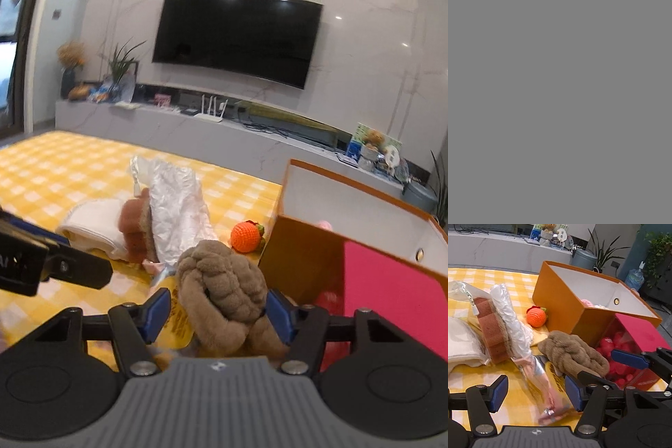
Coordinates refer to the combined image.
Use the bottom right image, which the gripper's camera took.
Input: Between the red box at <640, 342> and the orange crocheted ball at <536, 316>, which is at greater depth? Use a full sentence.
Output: Depth comparison of the red box at <640, 342> and the orange crocheted ball at <536, 316>: the farther is the orange crocheted ball.
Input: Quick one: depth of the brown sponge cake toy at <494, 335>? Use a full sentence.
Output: Seen from the camera, the brown sponge cake toy at <494, 335> lies at a depth of 22.5 centimeters.
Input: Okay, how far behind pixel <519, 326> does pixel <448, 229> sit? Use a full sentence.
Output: Along the optical axis, pixel <448, 229> is offset behind pixel <519, 326> by 100.4 centimeters.
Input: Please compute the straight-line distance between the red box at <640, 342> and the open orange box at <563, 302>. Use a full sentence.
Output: The open orange box at <563, 302> lies at a distance from the red box at <640, 342> of about 16.0 centimeters.
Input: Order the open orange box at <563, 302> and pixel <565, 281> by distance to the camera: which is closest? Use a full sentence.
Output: Comparing how far the open orange box at <563, 302> and pixel <565, 281> are from the camera, the nearer is the open orange box at <563, 302>.
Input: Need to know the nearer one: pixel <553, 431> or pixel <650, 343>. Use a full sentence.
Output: Checking pixel <553, 431> against pixel <650, 343>, the one with less depth is pixel <553, 431>.
